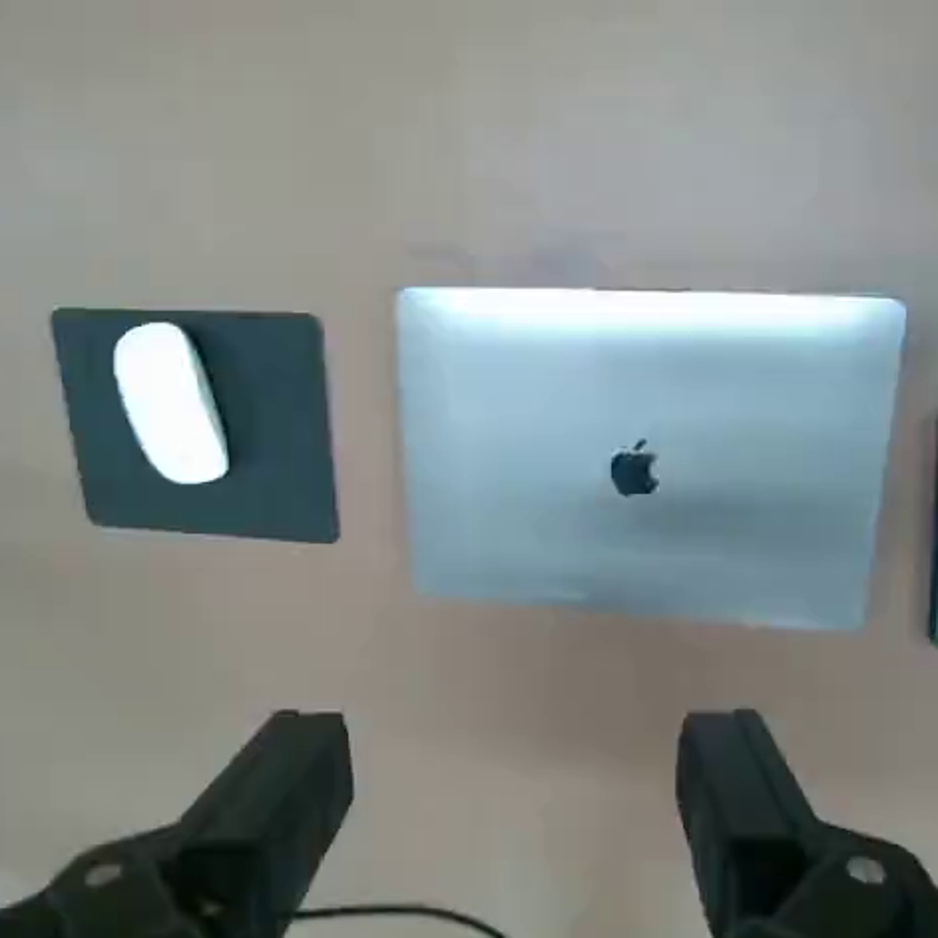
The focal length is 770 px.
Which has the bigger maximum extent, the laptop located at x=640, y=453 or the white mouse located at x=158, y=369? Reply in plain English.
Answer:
The laptop is larger.
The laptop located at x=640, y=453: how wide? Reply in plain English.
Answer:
That'd be about 0.213 m.
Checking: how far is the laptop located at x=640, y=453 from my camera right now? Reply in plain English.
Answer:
I'd estimate 0.495 m.
